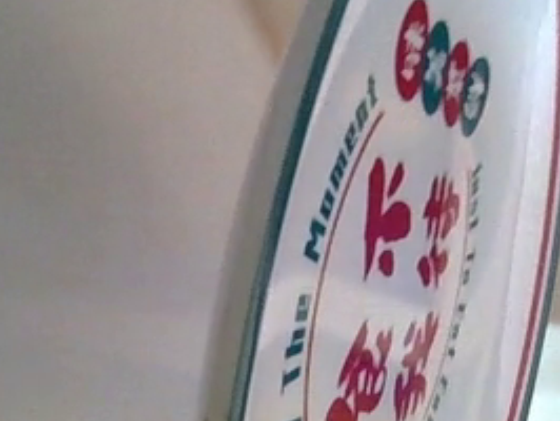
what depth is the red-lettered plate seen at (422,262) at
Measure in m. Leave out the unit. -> 0.163
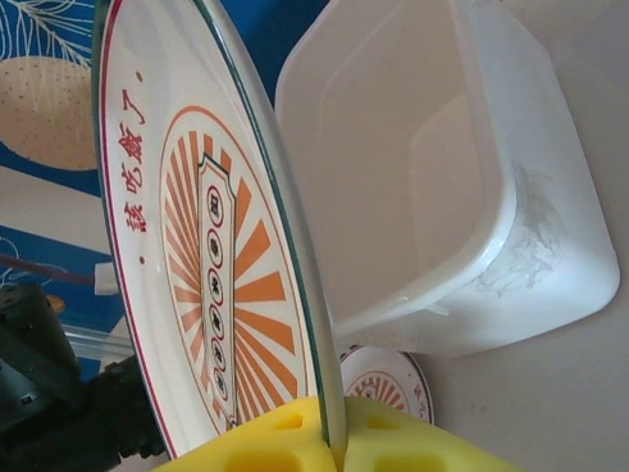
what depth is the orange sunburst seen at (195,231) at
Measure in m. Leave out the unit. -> 0.155
